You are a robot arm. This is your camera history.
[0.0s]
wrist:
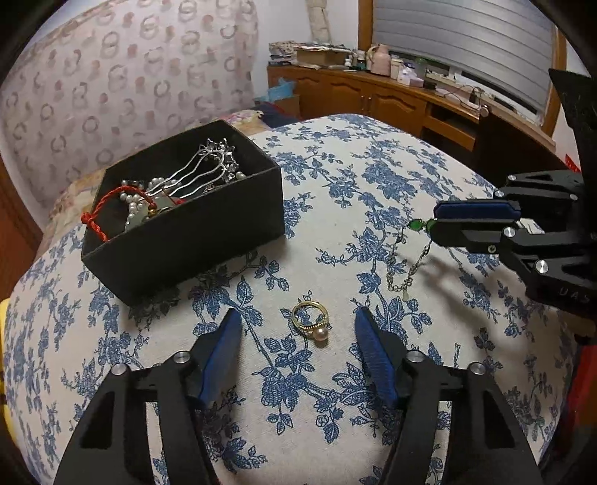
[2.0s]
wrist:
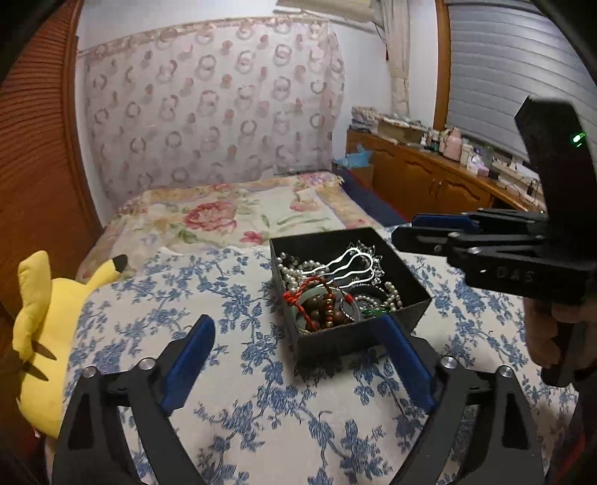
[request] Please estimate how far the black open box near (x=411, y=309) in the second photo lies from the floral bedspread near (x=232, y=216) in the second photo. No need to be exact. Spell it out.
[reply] Ninety-three centimetres
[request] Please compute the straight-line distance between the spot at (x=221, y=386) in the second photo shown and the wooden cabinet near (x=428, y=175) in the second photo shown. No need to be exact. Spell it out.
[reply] One hundred sixty centimetres
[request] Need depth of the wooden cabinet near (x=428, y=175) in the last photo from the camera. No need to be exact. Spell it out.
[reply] One hundred thirty centimetres
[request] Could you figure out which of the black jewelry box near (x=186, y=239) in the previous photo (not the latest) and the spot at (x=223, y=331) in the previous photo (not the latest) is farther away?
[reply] The black jewelry box near (x=186, y=239) in the previous photo (not the latest)
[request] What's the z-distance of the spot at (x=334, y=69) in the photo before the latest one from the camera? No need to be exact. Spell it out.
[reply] One hundred twenty centimetres
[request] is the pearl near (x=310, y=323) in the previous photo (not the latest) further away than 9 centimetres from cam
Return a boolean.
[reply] True
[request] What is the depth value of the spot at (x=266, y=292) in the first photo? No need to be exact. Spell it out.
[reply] Fourteen centimetres
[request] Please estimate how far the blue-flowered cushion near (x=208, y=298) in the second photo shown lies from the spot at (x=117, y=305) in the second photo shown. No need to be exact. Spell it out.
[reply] Fourteen centimetres
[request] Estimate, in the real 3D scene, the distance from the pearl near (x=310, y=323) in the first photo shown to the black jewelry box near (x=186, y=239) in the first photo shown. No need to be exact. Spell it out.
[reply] Eight centimetres
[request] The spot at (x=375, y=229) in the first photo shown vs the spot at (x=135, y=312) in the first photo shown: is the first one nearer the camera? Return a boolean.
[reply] False
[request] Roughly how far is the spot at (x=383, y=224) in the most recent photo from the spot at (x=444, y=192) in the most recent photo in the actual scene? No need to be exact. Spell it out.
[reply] Sixty-six centimetres
